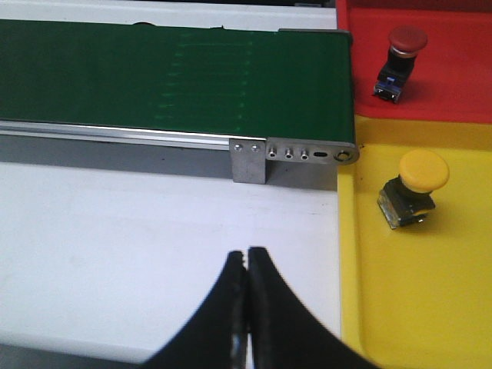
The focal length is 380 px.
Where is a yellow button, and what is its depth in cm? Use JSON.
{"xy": [424, 171], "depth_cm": 29.6}
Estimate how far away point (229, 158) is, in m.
0.408
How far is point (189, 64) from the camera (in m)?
0.389
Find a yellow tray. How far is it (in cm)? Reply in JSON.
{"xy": [417, 280], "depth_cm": 32.4}
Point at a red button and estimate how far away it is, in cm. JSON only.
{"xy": [407, 38], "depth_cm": 38.4}
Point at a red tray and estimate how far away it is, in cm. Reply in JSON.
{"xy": [448, 88], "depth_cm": 44.9}
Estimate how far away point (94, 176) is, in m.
0.402
